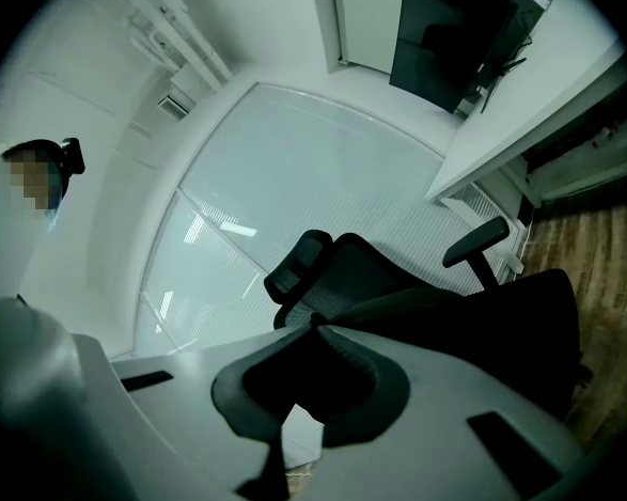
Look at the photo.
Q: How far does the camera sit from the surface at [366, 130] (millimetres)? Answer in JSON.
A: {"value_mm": 876}
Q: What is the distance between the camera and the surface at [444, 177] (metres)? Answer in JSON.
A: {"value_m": 0.61}
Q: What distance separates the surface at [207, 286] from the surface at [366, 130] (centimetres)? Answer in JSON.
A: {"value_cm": 156}
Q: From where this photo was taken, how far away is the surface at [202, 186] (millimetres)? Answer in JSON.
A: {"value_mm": 1116}
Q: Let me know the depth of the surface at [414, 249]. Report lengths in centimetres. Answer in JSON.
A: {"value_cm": 82}
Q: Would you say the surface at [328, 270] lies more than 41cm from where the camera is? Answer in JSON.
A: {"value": true}
